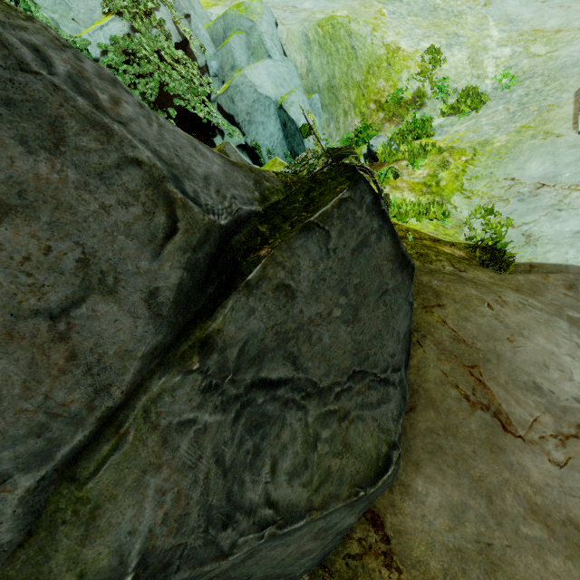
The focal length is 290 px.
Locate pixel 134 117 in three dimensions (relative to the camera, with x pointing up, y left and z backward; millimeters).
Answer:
(760, 685, -1277)

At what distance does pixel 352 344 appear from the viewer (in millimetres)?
1978

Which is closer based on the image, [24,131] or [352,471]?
[24,131]

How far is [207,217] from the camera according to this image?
132cm

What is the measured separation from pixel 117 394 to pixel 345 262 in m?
1.34

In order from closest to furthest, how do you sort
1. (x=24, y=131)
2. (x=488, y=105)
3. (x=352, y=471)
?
(x=24, y=131)
(x=352, y=471)
(x=488, y=105)

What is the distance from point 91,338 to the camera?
1.08m

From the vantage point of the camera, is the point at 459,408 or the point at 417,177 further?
the point at 417,177

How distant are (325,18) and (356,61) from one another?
2.02 meters

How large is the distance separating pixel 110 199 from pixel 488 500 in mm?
3717

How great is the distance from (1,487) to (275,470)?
1165mm

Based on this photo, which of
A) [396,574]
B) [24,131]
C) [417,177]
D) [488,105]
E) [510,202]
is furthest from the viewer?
[488,105]

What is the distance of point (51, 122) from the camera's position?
1001 mm

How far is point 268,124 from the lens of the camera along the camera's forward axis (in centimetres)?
1234

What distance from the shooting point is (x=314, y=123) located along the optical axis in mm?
3303

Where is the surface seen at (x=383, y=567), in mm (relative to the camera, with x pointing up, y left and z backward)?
(-2316, -782, -2418)

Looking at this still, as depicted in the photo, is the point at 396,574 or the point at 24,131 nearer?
the point at 24,131

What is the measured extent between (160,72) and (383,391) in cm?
947

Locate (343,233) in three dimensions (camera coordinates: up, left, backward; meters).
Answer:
(0.34, -0.31, -1.72)

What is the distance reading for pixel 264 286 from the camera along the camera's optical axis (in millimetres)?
1502

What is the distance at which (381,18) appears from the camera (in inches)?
449

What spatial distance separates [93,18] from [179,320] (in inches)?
418

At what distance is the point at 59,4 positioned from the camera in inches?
286
